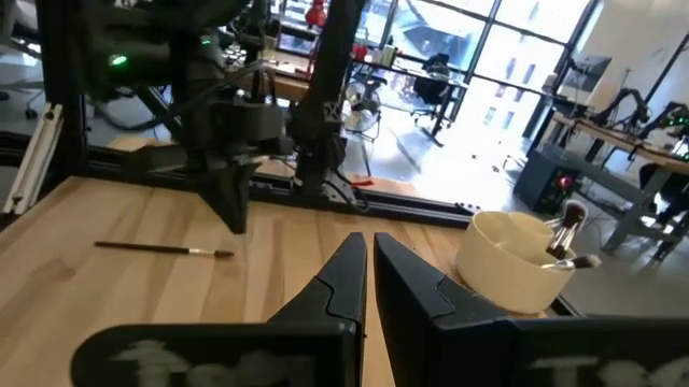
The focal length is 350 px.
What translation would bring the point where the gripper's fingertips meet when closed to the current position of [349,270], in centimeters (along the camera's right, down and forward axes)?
(-0.9, -0.1, -3.2)

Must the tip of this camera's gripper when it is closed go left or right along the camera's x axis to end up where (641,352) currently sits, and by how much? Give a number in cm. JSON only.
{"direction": "right", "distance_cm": 2.0}

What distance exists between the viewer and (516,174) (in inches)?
152.16

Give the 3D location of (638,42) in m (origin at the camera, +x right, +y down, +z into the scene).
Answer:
(3.599, -1.792, 4.199)

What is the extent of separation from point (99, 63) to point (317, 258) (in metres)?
0.330

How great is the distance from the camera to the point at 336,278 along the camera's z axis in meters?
0.073

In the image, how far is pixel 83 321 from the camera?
318 millimetres

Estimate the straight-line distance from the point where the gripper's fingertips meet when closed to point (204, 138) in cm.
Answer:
27.2

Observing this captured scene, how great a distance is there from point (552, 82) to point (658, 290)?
2.312 metres

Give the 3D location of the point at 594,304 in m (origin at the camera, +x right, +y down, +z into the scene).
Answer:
(1.519, 0.691, 2.082)

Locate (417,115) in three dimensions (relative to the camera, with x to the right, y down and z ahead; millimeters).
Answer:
(974, -973, 4558)

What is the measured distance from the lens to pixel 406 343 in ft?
0.242

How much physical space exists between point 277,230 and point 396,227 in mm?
218

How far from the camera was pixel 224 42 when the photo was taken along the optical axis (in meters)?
0.369

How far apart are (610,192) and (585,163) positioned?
1.258 feet

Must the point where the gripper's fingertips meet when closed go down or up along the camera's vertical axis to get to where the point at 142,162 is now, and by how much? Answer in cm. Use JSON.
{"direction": "up", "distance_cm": 4.0}

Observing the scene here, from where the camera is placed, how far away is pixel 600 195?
3.190m

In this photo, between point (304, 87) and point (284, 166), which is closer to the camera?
point (284, 166)

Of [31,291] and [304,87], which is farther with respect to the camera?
[304,87]

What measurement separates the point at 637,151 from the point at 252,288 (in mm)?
3266

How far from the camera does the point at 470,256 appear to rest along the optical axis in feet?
1.639

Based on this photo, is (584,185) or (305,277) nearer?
(305,277)

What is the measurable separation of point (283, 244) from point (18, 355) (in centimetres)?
28.6

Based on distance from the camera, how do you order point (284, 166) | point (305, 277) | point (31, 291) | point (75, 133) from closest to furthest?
point (31, 291), point (305, 277), point (75, 133), point (284, 166)

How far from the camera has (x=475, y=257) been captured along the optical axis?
1.608 ft

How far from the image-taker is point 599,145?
3.437m

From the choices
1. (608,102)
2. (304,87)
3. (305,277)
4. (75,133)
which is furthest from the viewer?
(608,102)
